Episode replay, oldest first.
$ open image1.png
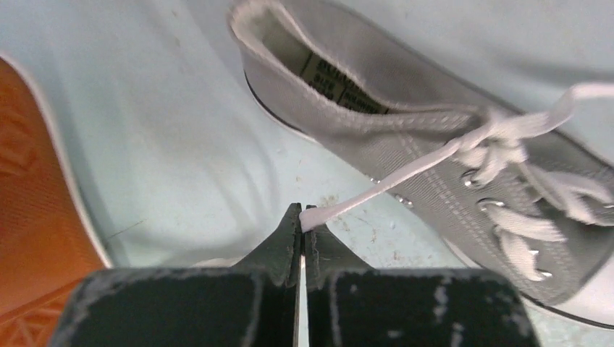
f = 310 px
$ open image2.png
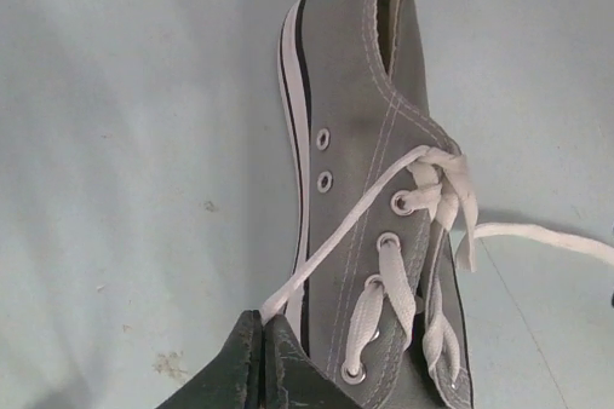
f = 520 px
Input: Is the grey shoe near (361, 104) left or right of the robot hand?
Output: Right.
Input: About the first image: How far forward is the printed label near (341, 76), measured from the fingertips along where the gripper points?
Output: Roughly 4.0 cm.
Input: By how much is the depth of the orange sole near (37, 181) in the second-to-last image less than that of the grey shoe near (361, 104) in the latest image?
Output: 5.3 cm.
